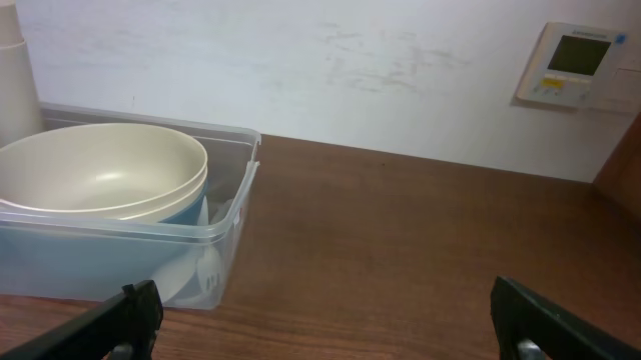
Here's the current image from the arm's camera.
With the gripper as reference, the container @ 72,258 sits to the left.
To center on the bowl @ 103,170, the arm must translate left.
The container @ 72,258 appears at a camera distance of twenty-three centimetres.
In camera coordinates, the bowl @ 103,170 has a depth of thirty-five centimetres.
